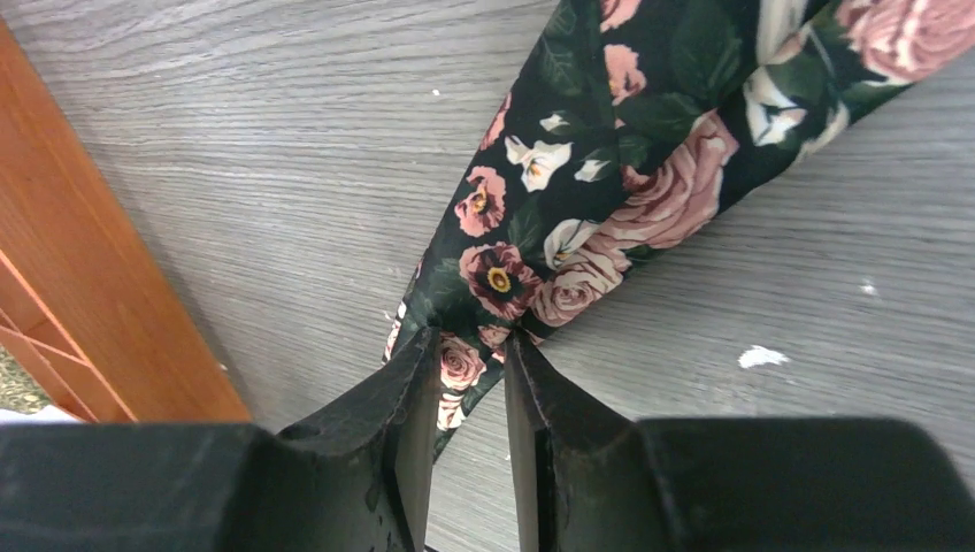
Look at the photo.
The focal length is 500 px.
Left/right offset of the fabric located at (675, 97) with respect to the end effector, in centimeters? 4 right
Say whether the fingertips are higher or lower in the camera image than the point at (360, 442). higher
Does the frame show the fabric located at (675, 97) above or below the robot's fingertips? above
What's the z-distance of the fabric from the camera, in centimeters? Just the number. 8
